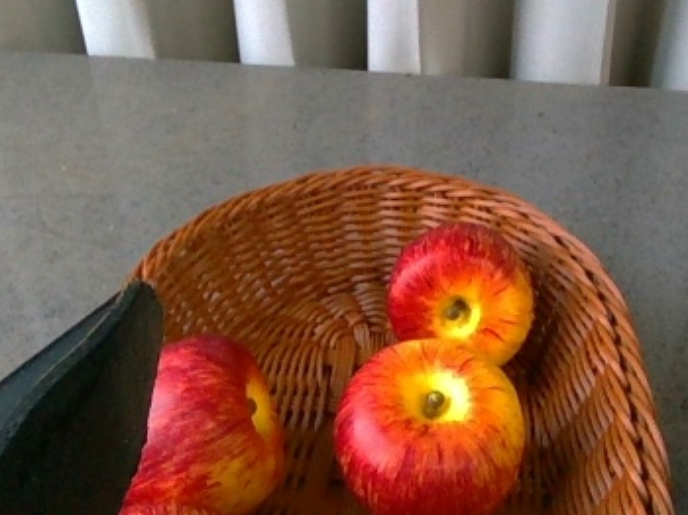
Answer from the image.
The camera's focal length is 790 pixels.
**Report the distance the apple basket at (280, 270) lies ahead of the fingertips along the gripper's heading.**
The apple basket is 0.257 m ahead.

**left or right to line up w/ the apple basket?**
Left.

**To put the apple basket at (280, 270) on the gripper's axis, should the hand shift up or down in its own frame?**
Move the gripper down.

